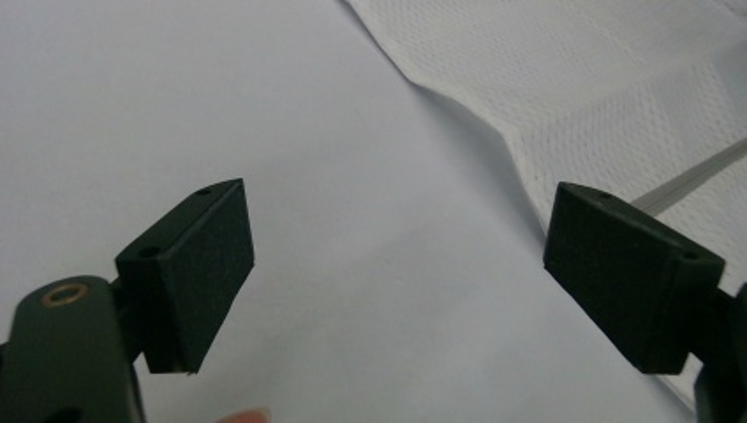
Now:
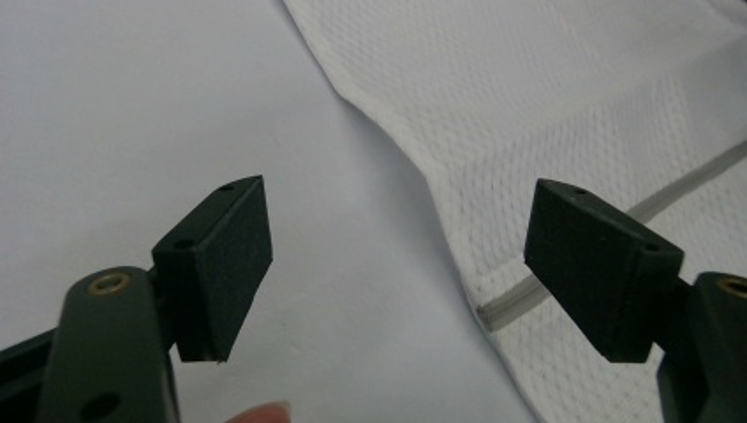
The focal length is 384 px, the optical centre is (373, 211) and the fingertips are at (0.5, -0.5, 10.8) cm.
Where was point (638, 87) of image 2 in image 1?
[674, 70]
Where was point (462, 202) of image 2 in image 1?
[535, 157]
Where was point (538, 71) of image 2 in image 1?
[581, 60]
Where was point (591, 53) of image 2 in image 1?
[625, 47]
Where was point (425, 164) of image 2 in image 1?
[500, 125]
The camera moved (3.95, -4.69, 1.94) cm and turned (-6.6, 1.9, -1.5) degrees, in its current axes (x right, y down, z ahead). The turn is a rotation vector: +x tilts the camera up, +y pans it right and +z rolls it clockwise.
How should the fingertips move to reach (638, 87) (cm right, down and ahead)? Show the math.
Match in image 1: (674, 70)
Lens distortion: small
Corrected for the turn = (674, 70) rotated by (6.6, -1.9, 1.5) degrees = (672, 30)
Shift in y = 30 - 87 = -57 px
Pixels from centre = 30 - 211 = -181 px
Depth = (focal length * move down - pixels from centre * move ahead) / shift = (384 * (-4.69) - (-181) * 1.94) / (-57) = (-1800.96 - (-351.14)) / (-57) = -1449.82 / (-57) = 25.4 cm
Right of the camera: about 17.7 cm
Down from the camera: about -8.3 cm
Offset = (right, down, depth) - fingertips = (17.7, -8.3, 25.4) - (0.5, -0.5, 10.8) = (17.2, -7.8, 14.6) cm
Between the fingers? no
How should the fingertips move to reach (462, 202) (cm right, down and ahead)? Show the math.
Match in image 1: (535, 157)
Lens distortion: small
Corrected for the turn = (535, 157) rotated by (6.6, -1.9, 1.5) degrees = (526, 116)
Shift in y = 116 - 202 = -86 px
Pixels from centre = 116 - 211 = -95 px
Depth = (focal length * move down - pixels from centre * move ahead) / shift = (384 * (-4.69) - (-95) * 1.94) / (-86) = (-1800.96 - (-184.3)) / (-86) = -1616.66 / (-86) = 18.8 cm
Right of the camera = (x - centre x) * depth / focal length = (462 - 373) * 18.8 / 384 = 4.4 cm
Down from the camera = (y - centre y) * depth / focal length = (202 - 211) * 18.8 / 384 = -0.4 cm
Offset = (right, down, depth) - fingertips = (4.4, -0.4, 18.8) - (0.5, -0.5, 10.8) = (3.9, 0.1, 8.0) cm
Between the fingers? no
